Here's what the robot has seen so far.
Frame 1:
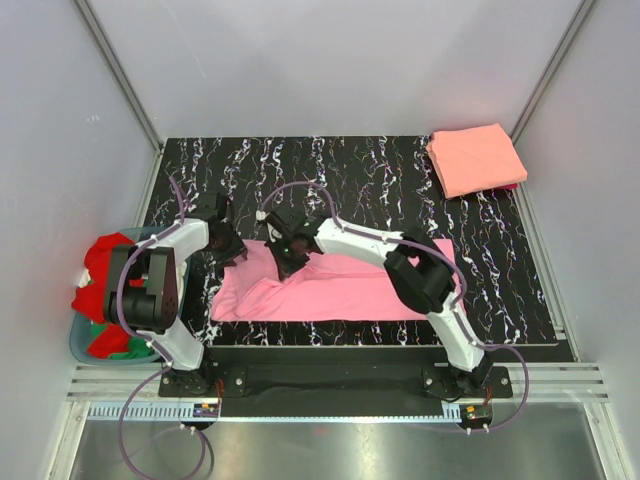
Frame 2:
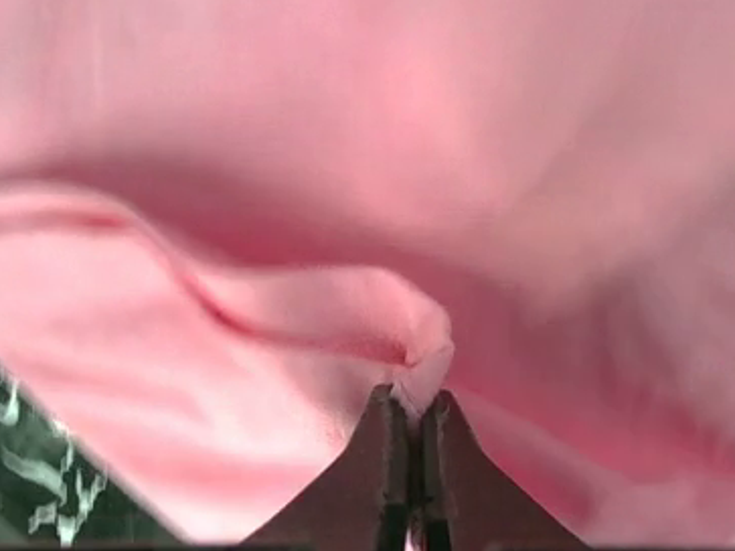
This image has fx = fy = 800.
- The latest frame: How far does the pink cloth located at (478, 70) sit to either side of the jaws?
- Right by 12mm.
